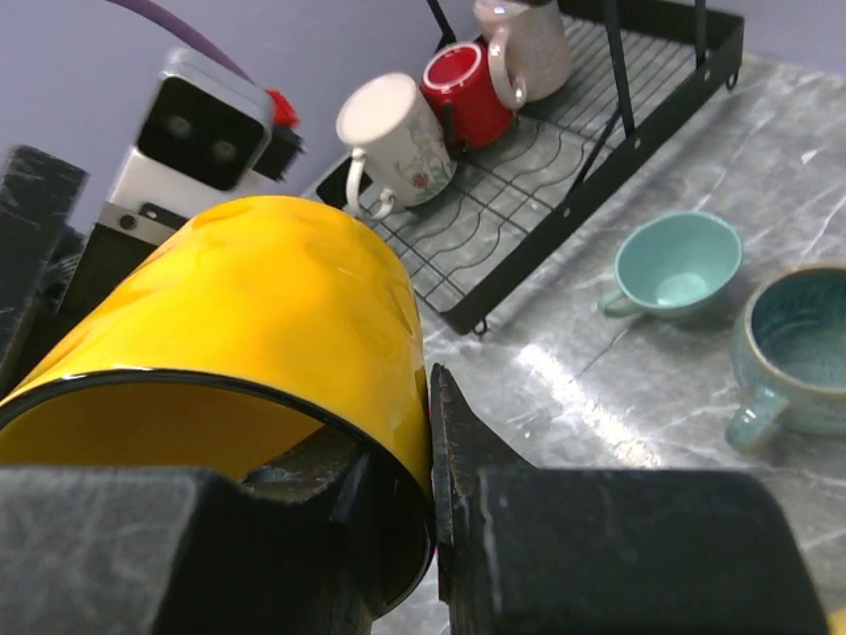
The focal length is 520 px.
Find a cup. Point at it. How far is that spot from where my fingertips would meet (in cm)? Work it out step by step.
Where the fingertips would meet: pixel (414, 379), depth ≈ 14.9 cm
Cup: pixel (391, 132), depth ≈ 53.6 cm
Forward = object depth − fingertip depth = 53.6 − 14.9 = 38.7 cm
Right of the fingertips ≈ -3.7 cm
Down from the fingertips ≈ -20.6 cm
Straight-line distance = √(forward² + right² + down²) = √(38.7² + (-3.7)² + (-20.6)²) = 44.0 cm
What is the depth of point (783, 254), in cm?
43.4
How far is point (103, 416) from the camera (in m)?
0.121
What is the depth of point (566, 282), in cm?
51.3
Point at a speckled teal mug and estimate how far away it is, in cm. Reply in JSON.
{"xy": [788, 338], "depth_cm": 39.1}
